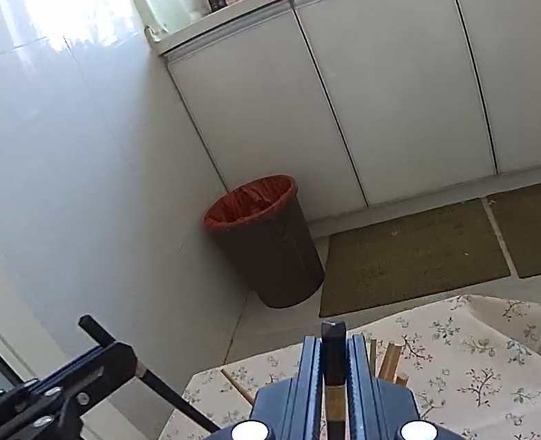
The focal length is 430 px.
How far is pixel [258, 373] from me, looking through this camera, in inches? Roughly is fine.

approximately 24 inches

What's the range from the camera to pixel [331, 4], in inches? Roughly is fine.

approximately 38 inches

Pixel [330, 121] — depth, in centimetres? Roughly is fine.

approximately 115 centimetres

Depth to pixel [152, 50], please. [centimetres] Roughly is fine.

approximately 111 centimetres

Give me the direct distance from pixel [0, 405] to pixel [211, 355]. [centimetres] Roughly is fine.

approximately 92 centimetres

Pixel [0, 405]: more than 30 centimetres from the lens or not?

no

